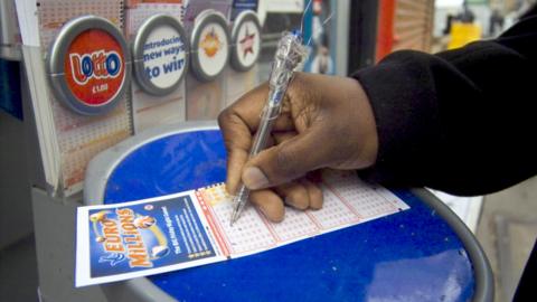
distance from camera to the play slip seen at (209, 227) (cm): 40.0
true width of the ballpoint pen seen at (273, 103) (cm): 0.9
max dimension of the ballpoint pen seen at (273, 103) (cm): 13.4
